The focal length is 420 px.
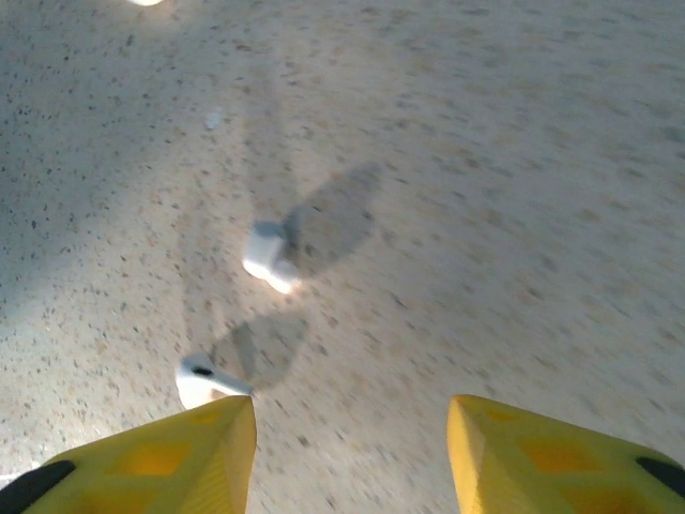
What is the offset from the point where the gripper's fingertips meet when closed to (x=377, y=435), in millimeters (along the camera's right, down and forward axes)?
(11, 29, 60)

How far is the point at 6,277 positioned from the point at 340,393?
0.634 feet

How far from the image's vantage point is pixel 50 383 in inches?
8.18

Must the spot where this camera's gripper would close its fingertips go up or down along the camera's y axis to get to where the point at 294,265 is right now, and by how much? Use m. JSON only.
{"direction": "up", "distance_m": 0.033}

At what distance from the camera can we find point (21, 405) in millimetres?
214

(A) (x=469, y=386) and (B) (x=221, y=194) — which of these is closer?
(A) (x=469, y=386)

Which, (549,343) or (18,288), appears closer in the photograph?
(549,343)

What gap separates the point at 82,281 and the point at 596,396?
22.1cm

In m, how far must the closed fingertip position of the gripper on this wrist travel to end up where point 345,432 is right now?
0.070

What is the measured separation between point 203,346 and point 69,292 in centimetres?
8.3

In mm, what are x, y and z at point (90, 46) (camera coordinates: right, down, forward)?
(-125, -106, 205)

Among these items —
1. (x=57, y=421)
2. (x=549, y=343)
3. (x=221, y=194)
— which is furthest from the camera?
(x=57, y=421)

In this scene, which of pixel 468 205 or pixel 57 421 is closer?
pixel 468 205

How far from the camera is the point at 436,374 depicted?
0.480 feet

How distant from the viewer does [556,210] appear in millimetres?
135

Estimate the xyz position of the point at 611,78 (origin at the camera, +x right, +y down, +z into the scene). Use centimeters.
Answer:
(8.4, -5.7, 13.0)

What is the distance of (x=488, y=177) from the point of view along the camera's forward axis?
0.142 metres

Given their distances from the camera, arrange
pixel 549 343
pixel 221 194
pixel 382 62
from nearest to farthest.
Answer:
1. pixel 549 343
2. pixel 382 62
3. pixel 221 194

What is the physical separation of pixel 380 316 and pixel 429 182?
0.051 metres

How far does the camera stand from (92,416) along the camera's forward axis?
19.8 cm

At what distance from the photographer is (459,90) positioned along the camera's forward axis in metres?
0.146

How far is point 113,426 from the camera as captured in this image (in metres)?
0.194

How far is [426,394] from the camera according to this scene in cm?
14.7

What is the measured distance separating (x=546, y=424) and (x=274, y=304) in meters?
0.114

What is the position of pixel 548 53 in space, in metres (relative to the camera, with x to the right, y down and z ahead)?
(0.067, -0.069, 0.137)

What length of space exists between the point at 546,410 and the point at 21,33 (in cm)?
30.3

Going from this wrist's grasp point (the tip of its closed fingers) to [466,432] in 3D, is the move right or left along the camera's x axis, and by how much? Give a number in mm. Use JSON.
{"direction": "right", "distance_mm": 22}
